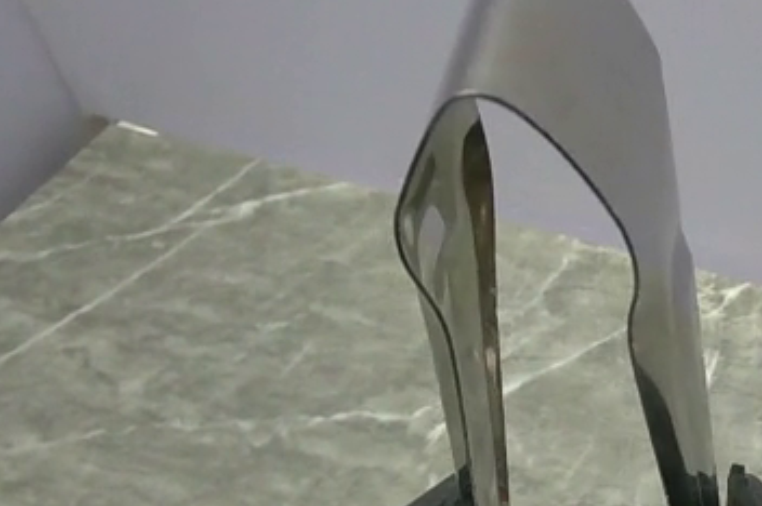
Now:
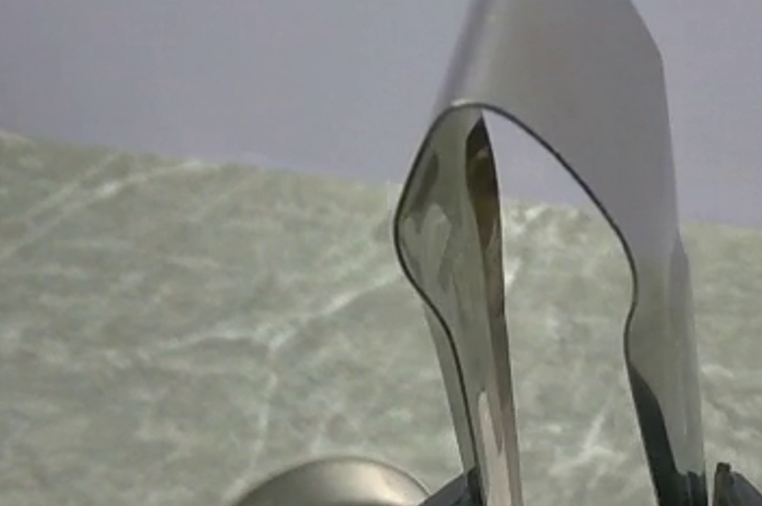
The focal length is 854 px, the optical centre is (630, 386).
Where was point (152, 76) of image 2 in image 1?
[307, 86]
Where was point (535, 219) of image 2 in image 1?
[734, 302]
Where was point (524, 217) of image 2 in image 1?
[722, 297]
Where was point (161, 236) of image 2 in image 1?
[303, 276]
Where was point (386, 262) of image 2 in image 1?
[562, 340]
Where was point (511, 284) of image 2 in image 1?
[710, 386]
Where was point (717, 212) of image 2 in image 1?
out of view
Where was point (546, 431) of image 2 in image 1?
out of view
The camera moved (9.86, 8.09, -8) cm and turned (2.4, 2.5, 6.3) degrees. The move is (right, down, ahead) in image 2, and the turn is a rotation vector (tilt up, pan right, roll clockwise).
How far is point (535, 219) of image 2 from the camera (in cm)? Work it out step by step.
Same point in image 1: (734, 302)
Lens distortion: small
Corrected for the turn = (734, 302) rotated by (-2.4, -2.5, -6.3) degrees = (688, 329)
Parallax in x = 688 - 535 = 153 px
Pixels from centre = 688 - 630 = 58 px
Depth = (focal length × move right - pixels from centre × move ahead) / parallax = (854 × 9.86 - 58 × (-8)) / 153 = (8420.44 - (-464)) / 153 = 8884.44 / 153 = 58.1 cm
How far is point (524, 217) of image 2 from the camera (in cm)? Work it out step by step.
Same point in image 1: (722, 297)
Lens distortion: small
Corrected for the turn = (722, 297) rotated by (-2.4, -2.5, -6.3) degrees = (676, 326)
Parallax in x = 676 - 524 = 152 px
Pixels from centre = 676 - 630 = 46 px
Depth = (focal length × move right - pixels from centre × move ahead) / parallax = (854 × 9.86 - 46 × (-8)) / 152 = (8420.44 - (-368)) / 152 = 8788.44 / 152 = 57.8 cm
